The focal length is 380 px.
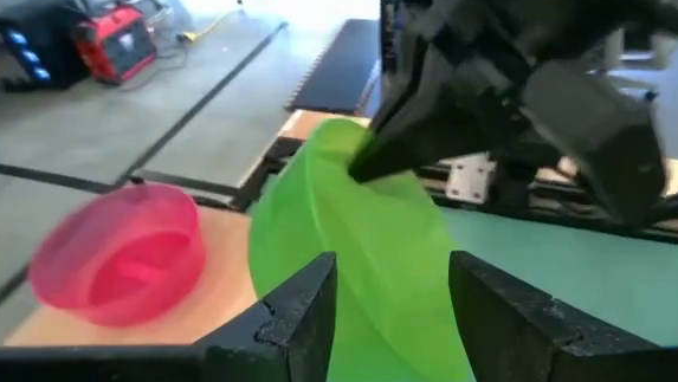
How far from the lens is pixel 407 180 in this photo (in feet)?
0.78

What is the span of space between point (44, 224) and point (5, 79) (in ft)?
5.35

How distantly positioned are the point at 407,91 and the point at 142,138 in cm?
218.8

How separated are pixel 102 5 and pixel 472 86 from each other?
10.998 feet

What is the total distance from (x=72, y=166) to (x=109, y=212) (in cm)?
200.8

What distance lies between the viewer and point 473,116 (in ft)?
0.59

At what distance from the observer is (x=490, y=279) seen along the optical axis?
82mm

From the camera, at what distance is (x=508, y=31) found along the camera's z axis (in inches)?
6.20

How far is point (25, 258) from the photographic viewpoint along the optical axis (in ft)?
5.01

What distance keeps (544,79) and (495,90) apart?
2.4 cm

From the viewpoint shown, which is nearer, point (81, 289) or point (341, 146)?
point (341, 146)

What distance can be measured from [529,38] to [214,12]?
148.66 inches

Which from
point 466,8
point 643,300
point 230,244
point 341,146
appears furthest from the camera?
point 643,300

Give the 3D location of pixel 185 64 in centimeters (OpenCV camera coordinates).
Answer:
(-108.1, -89.2, 277.3)

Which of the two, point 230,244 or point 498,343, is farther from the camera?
point 230,244

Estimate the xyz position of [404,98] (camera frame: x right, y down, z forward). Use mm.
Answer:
(35, -50, 207)

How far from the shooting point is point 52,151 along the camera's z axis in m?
2.08

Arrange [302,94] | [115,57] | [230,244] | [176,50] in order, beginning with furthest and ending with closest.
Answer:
1. [176,50]
2. [115,57]
3. [302,94]
4. [230,244]

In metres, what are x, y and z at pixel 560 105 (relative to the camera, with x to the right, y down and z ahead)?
(0.080, -0.031, 0.134)

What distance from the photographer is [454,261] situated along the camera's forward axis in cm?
9.8

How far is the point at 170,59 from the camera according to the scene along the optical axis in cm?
284.6

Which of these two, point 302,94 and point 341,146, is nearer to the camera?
point 341,146

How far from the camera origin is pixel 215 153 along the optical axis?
193.6cm
